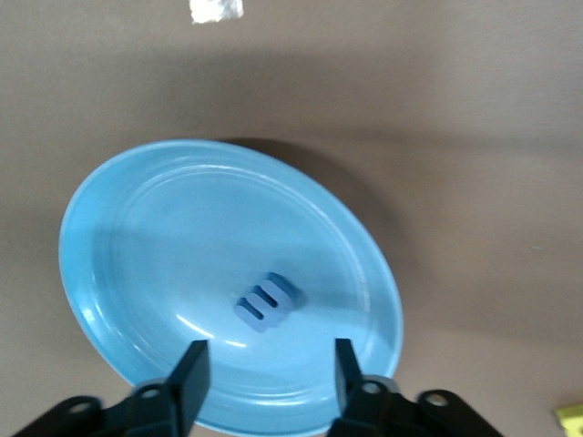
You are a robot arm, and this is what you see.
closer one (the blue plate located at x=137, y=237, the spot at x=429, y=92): the spot at x=429, y=92
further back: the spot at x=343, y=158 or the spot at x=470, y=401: the spot at x=470, y=401
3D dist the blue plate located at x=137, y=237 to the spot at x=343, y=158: 5.1 inches
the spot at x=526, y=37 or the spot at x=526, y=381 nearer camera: the spot at x=526, y=37
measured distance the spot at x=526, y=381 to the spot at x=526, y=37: 7.1 inches
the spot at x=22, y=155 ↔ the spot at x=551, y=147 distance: 11.0 inches
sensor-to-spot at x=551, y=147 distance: 5.8 inches
